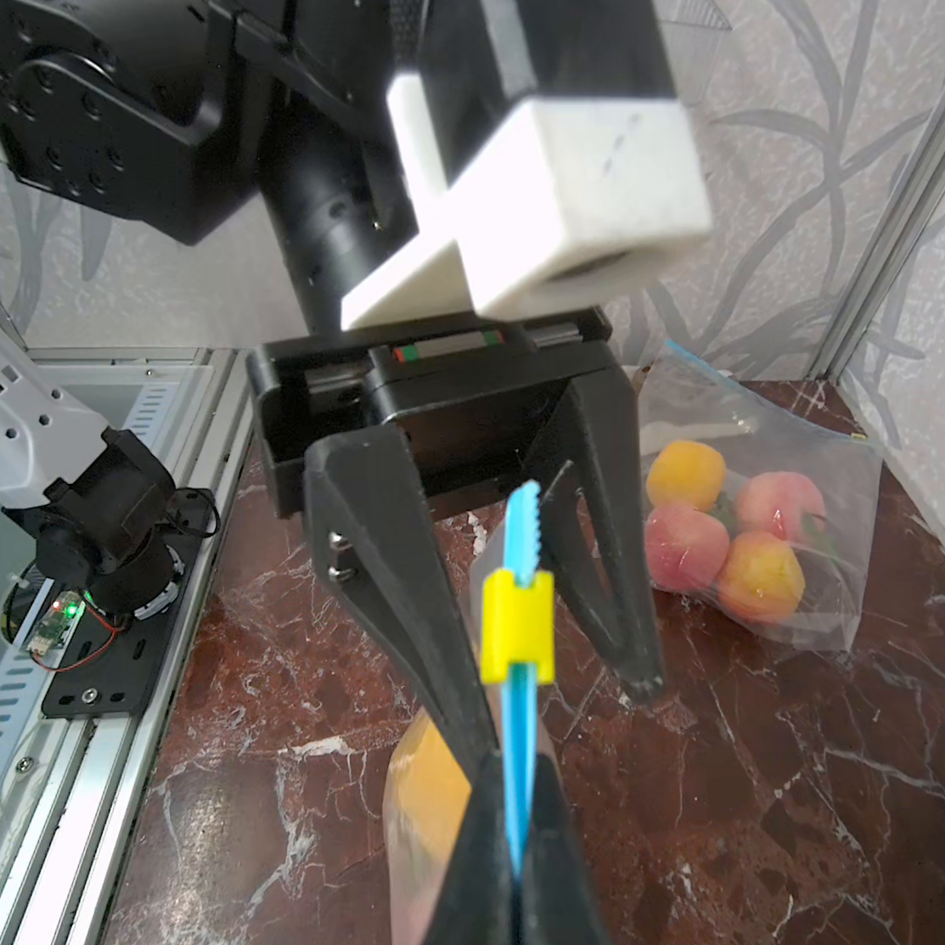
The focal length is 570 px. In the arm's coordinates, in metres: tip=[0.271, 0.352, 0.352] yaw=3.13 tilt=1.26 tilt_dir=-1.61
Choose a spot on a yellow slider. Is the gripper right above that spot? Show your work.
Yellow slider: at (514, 616)
Spot straight below the gripper: (514, 776)
Gap right in the image ≈ -0.002 m
Gap up in the image ≈ 0.013 m
Image right, in the arm's axes = (cos(yaw), sin(yaw)) = (cos(3.13), sin(3.13)) = (-1.000, 0.012)
Image up, in the arm's axes = (-sin(yaw), cos(yaw)) = (-0.012, -1.000)
Move = gap right × image right + gap up × image up = -0.002 × (-1.000, 0.012) + 0.013 × (-0.012, -1.000) = (0.002, -0.013) m
Target = tip + move = (0.271, 0.352) + (0.002, -0.013) = (0.273, 0.339) m
Length of the move = √(0.002² + (-0.013)²) = 0.013 m
Lined up (within 0.02 m)? 0.013 < 0.02, so yes
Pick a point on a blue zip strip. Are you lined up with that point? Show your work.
Blue zip strip: at (520, 546)
Spot straight below the gripper: (514, 776)
Gap right in the image ≈ -0.001 m
Gap up in the image ≈ 0.023 m
Image right, in the arm's axes = (cos(yaw), sin(yaw)) = (cos(3.13), sin(3.13)) = (-1.000, 0.012)
Image up, in the arm's axes = (-sin(yaw), cos(yaw)) = (-0.012, -1.000)
Move = gap right × image right + gap up × image up = -0.001 × (-1.000, 0.012) + 0.023 × (-0.012, -1.000) = (0.001, -0.023) m
Target = tip + move = (0.271, 0.352) + (0.001, -0.023) = (0.272, 0.329) m
Length of the move = √(0.001² + (-0.023)²) = 0.023 m
Lined up (within 0.02 m)? 0.023 ≥ 0.02, so no
